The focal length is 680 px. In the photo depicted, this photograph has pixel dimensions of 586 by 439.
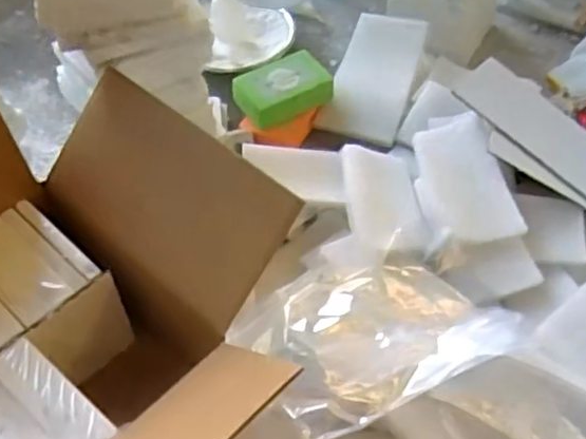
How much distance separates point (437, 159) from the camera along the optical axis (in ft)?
2.014

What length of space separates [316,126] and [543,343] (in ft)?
1.088

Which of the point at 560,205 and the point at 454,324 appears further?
the point at 560,205

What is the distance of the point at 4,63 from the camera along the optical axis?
31.89 inches

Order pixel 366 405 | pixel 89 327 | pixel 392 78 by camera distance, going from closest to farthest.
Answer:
1. pixel 366 405
2. pixel 89 327
3. pixel 392 78

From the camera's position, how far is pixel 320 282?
1.827ft

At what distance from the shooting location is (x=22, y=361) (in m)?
0.462

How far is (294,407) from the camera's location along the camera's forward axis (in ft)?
1.565

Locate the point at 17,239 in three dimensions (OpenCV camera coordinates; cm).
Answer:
(-20.7, 1.5, 52.0)

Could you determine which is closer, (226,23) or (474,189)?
(474,189)

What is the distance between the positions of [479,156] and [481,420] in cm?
23.0

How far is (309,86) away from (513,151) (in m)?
0.216

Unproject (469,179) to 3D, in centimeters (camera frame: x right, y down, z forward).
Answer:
(15.4, -3.4, 59.3)

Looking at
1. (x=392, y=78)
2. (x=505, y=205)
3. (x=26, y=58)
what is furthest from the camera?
(x=26, y=58)

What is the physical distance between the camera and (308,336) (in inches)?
20.44

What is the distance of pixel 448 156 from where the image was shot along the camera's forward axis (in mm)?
610

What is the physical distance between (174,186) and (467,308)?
25.9 centimetres

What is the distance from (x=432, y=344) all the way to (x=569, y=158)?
26.1cm

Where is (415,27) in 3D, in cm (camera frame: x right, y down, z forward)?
(13.1, -20.5, 73.3)

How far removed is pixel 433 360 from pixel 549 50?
0.478m

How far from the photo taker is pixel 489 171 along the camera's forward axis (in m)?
0.597

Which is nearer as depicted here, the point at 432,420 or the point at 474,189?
the point at 432,420

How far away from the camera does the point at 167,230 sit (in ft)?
1.641
